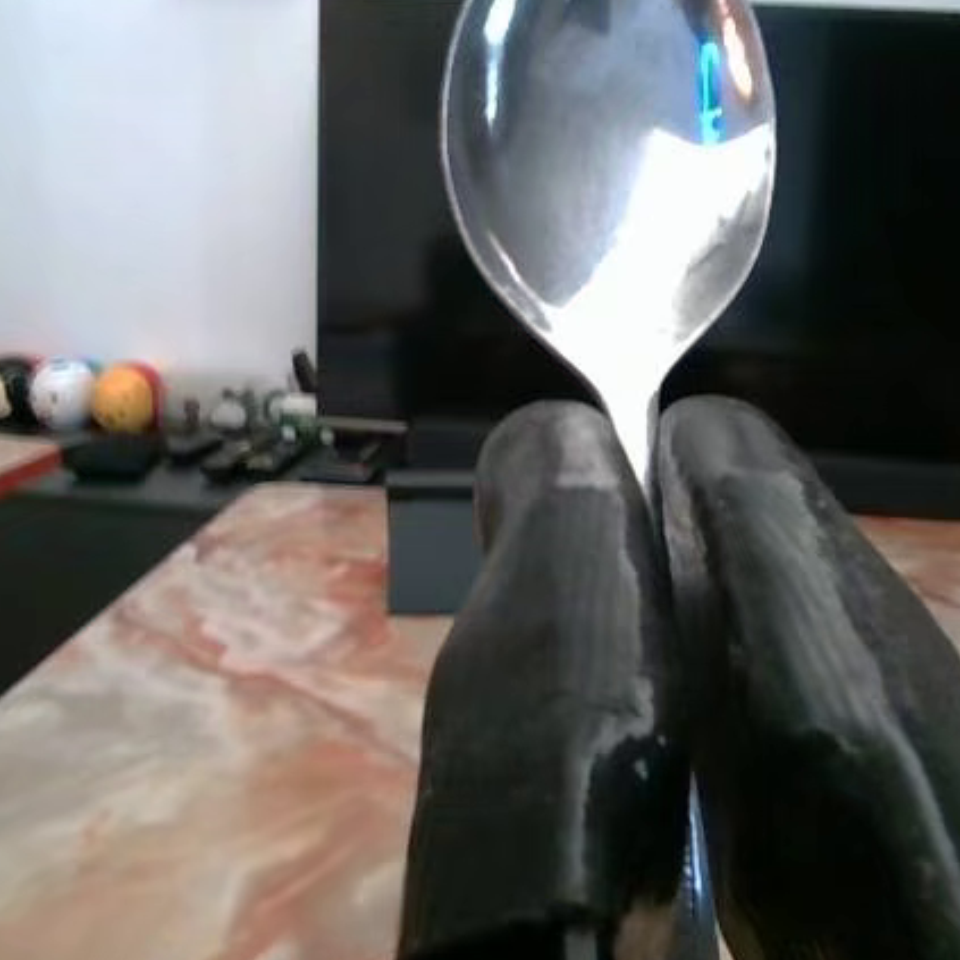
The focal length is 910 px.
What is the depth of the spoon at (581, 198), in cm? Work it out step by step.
Real size ≈ 4.0 cm
Opposite edges: (450, 198), (770, 198)
Apparent size = 770 − 450 = 320 px
Depth = focal length × real size / apparent size = 910 × 4.0 / 320 = 11.4 cm
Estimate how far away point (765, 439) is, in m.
0.083
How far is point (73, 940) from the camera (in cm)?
28.6
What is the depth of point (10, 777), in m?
0.366
